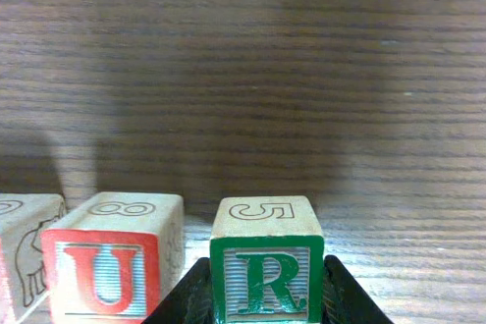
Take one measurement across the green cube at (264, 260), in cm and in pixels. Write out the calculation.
True size ≈ 2.9 cm
Edges: (211, 262), (322, 259)
Apparent size = √((322 - 211)² + (262 - 259)²) = 111 px
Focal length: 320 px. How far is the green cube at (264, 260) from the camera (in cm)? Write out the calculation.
Depth = focal length · true size / apparent size = 320 · 2.9 / 111 = 8.4 cm
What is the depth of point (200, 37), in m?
0.099
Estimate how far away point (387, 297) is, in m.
0.122
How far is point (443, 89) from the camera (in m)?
0.104
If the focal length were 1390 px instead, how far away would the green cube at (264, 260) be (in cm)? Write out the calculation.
Depth = focal length · true size / apparent size = 1390 · 2.9 / 111 = 36.3 cm
